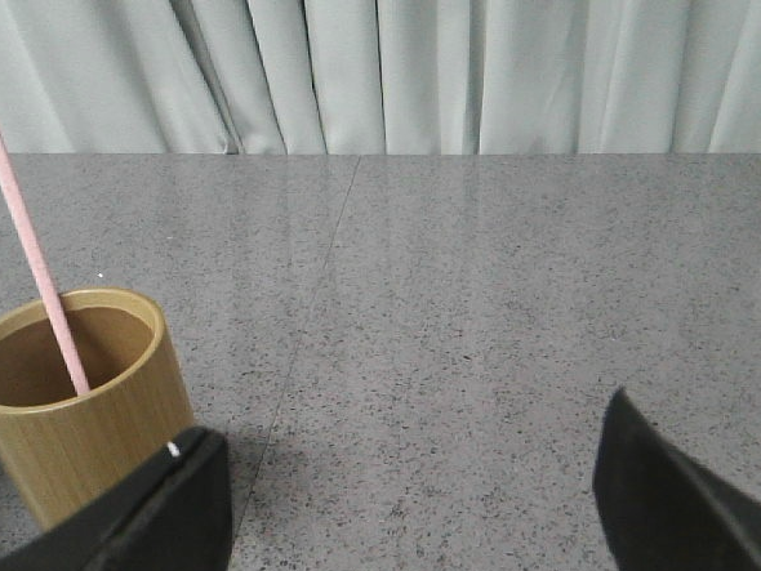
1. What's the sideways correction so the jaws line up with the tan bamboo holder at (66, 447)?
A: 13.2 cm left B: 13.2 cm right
A: 13.2 cm left
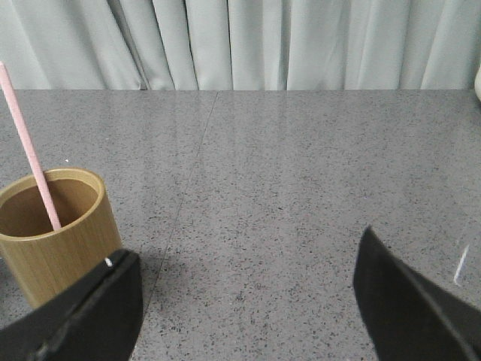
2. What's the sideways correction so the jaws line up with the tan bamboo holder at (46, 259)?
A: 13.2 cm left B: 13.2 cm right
A: 13.2 cm left
